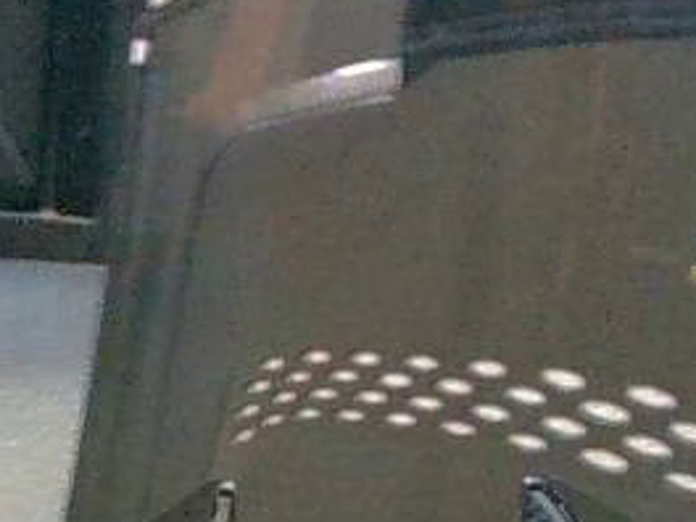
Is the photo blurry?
Yes, the photo is blurry.

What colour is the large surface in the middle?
It is a dark greyish brown.

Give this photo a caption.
Rows of pale oval spots on a dark surface

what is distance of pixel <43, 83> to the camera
~24.1 inches

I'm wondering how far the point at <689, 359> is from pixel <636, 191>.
~1.8 inches

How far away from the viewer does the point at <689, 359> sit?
~11.0 inches

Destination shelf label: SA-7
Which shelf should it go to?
It should go to shelf SA-7.

